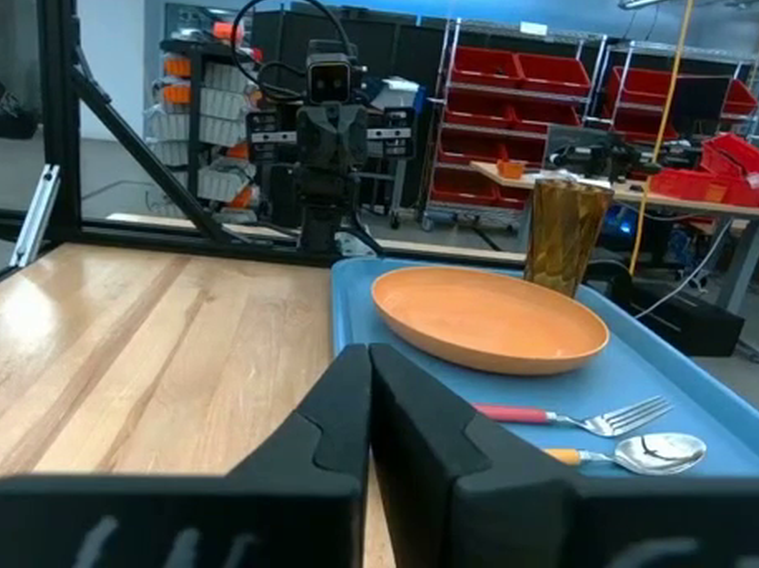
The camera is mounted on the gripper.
Operator: How much length does the cup located at (x=569, y=204) have in meters? Just the number.
Robot: 0.133
Operator: Depth to the tray located at (x=638, y=370), please. I need it in meters. Just the number.
Robot: 0.536
Operator: Given the fork and the plate, return the one farther from the camera.
Robot: plate
Operator: Jaw opening for the cup located at (x=569, y=204) in meters? Just the number.
Robot: 0.075
Operator: If you measured from the camera, would the cup located at (x=569, y=204) or the spoon be closer?
Robot: spoon
